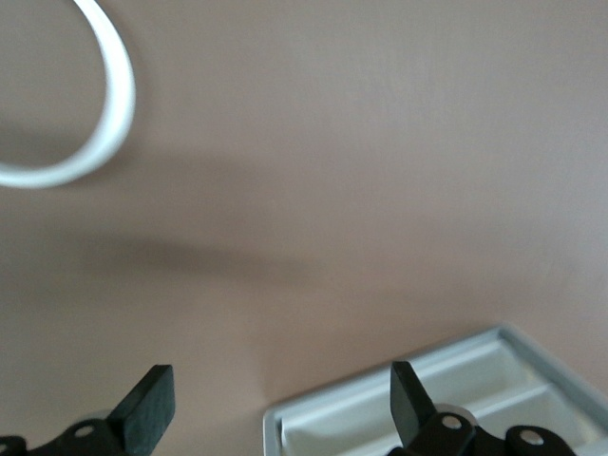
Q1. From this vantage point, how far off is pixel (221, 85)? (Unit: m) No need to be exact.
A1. 0.29 m

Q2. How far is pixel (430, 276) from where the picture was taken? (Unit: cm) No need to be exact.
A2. 37 cm

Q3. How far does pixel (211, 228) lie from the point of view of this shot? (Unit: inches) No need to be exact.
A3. 13 in

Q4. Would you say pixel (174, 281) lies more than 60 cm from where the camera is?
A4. no

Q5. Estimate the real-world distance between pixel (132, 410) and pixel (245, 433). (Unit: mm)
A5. 333 mm

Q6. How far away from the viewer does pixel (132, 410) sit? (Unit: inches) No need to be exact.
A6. 5 in

